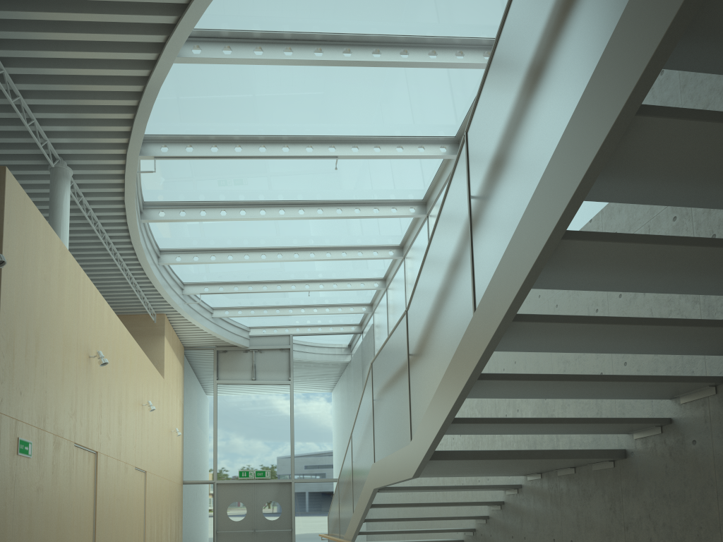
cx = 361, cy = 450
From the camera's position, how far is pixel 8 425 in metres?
4.98

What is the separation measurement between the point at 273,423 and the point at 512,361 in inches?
404

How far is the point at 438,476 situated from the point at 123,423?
5.41 meters

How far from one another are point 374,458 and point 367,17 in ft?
14.1

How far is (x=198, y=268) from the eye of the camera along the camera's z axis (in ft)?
38.3

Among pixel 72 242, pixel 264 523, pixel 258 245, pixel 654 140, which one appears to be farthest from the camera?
pixel 264 523

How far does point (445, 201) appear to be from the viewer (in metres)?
3.47

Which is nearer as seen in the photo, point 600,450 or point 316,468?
point 600,450

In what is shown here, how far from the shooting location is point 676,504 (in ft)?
12.5

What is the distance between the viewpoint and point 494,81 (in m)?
2.71

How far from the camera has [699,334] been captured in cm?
299

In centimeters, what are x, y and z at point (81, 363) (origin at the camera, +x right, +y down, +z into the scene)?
(-325, -101, 697)

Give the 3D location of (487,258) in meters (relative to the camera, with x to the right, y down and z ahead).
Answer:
(0.59, -0.90, 2.81)

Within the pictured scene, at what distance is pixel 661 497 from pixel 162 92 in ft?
21.4

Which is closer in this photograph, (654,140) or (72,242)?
(654,140)

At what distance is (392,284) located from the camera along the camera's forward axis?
12.5 metres

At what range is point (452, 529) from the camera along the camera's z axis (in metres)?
7.48

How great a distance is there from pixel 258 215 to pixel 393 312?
393cm

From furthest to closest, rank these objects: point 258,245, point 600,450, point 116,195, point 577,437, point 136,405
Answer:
point 258,245 > point 136,405 > point 116,195 > point 577,437 > point 600,450

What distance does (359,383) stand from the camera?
1630cm

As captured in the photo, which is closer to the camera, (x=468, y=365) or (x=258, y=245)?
(x=468, y=365)

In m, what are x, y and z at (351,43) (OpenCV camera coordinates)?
(-0.10, -4.15, 6.12)

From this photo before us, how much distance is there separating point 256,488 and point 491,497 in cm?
961
